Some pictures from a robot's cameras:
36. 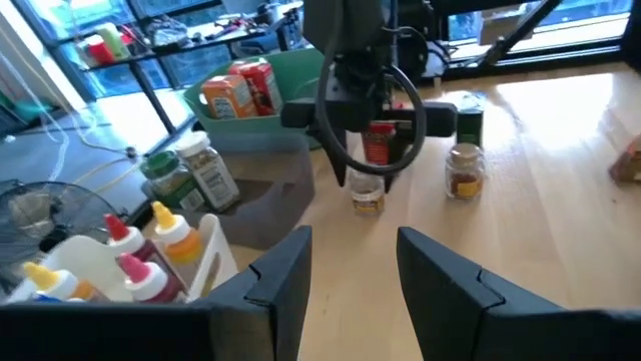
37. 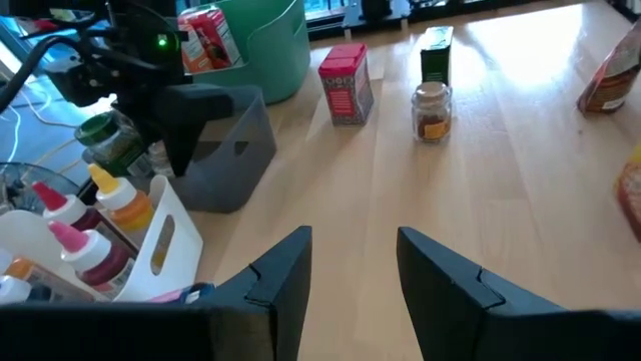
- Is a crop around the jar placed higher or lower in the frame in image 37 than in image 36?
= higher
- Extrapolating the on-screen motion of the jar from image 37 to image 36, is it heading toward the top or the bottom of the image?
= the bottom
